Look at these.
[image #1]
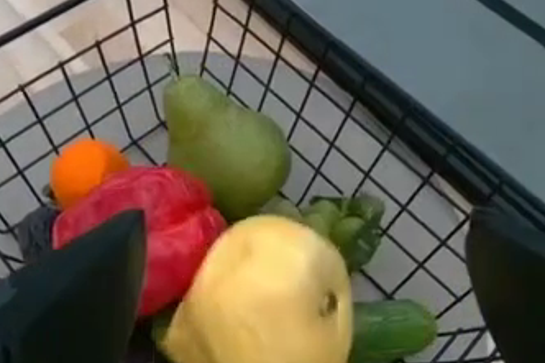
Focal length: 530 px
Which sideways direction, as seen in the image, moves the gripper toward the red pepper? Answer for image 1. Left
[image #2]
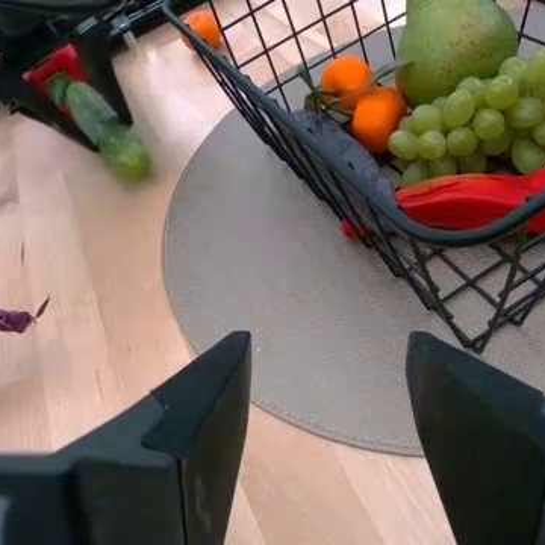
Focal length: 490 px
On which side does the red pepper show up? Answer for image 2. Right
